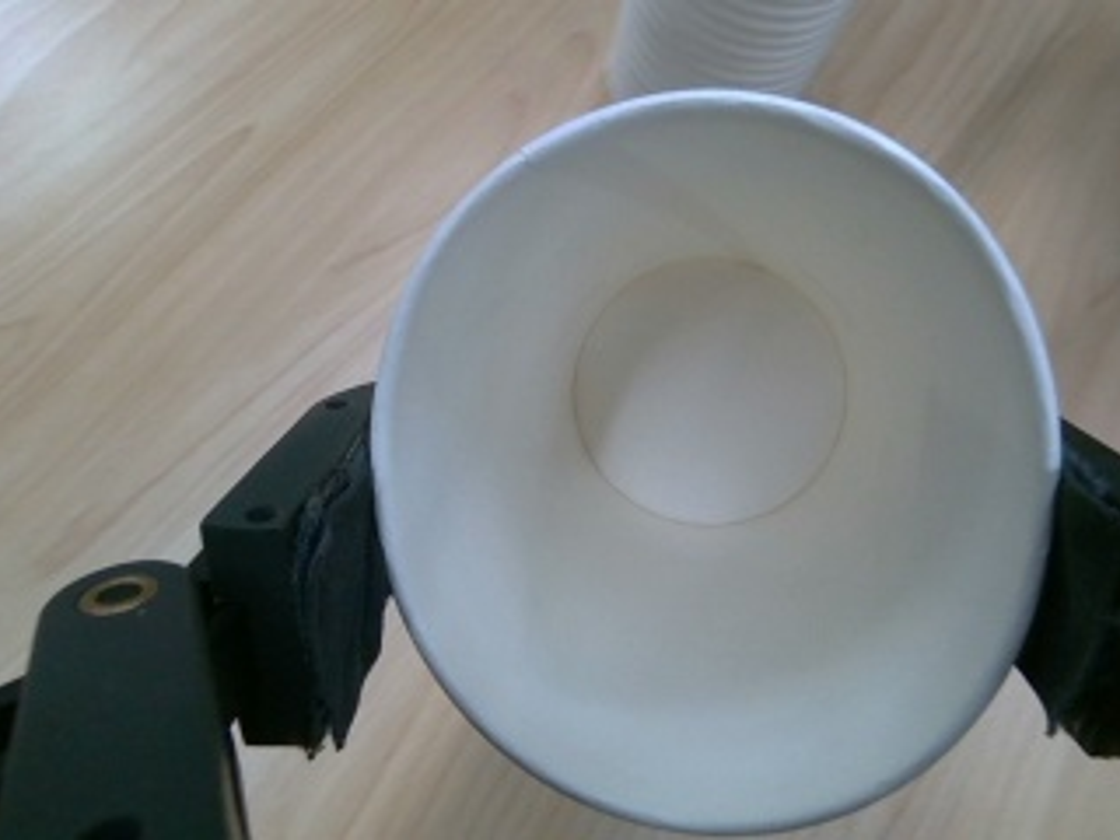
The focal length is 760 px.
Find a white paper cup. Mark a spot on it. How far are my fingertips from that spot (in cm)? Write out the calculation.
Where the fingertips would meet: at (656, 470), depth ≈ 11.4 cm
White paper cup: at (715, 509), depth ≈ 14.2 cm
Ahead = object depth - fingertip depth = 14.2 - 11.4 = 2.8 cm
Right of the fingertips ≈ 1.4 cm
Down from the fingertips ≈ 0.9 cm
Total distance = √(ahead² + right² + down²) = √(2.8² + 1.4² + 0.9²) = 3.3 cm
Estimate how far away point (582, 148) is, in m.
0.084
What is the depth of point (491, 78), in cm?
28.0
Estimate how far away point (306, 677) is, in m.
0.072
